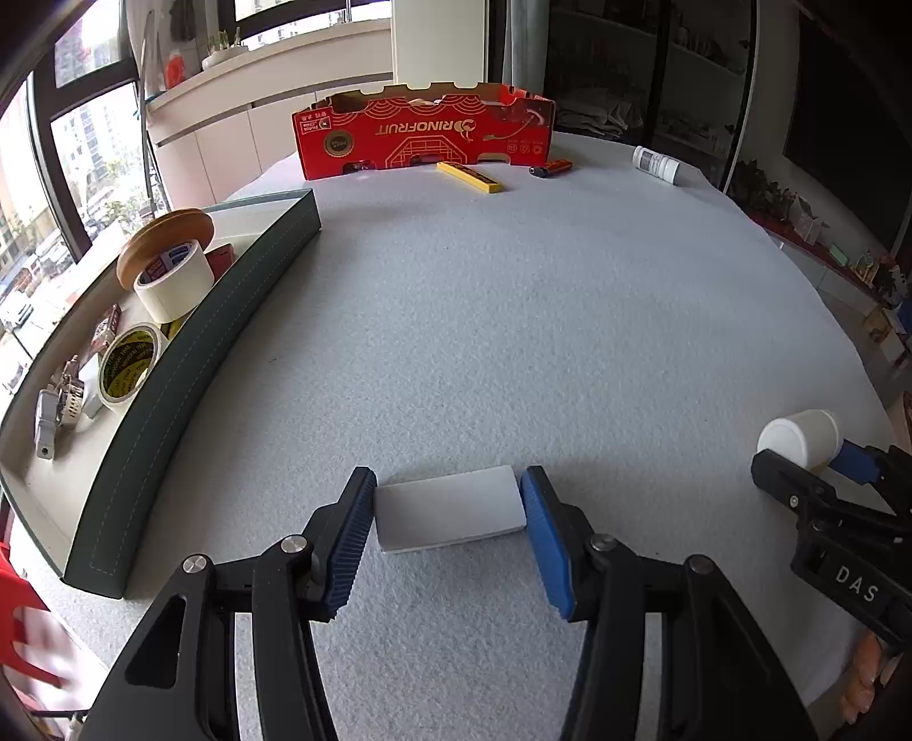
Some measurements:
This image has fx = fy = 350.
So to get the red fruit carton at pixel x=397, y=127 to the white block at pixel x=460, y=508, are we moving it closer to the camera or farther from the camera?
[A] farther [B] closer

B

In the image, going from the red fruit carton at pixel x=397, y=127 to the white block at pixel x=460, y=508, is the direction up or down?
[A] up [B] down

B

